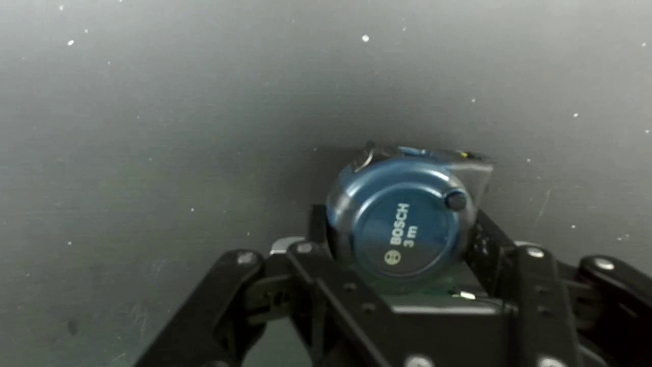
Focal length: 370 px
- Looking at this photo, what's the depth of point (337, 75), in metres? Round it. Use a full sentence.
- From where the picture was taken, point (337, 75) is about 0.16 m away.
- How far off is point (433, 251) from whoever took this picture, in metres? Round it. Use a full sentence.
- The distance between the lens and point (433, 251) is 0.15 m.
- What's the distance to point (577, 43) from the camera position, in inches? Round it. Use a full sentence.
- Looking through the camera, point (577, 43) is about 6 in away.
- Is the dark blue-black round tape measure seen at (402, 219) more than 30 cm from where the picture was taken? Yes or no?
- no
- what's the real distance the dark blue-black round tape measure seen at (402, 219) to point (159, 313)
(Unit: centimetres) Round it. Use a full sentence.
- The estimated distance from point (159, 313) to the dark blue-black round tape measure seen at (402, 219) is 14 cm.
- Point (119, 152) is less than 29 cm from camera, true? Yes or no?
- yes
